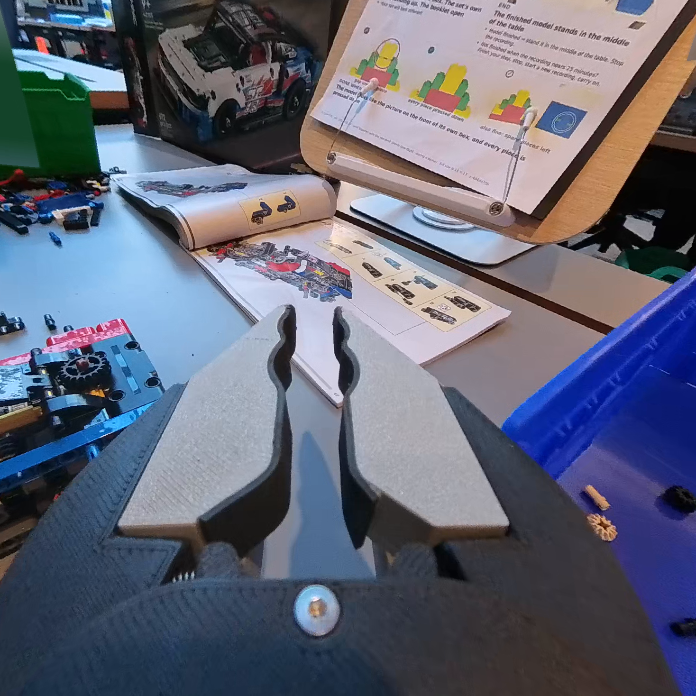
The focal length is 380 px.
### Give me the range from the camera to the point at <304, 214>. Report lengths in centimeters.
44.1

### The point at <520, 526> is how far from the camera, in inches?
2.6

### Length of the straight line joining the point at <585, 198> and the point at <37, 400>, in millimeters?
410

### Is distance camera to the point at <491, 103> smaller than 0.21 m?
No

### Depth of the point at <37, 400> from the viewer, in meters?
0.157

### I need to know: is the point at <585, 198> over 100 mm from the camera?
Yes

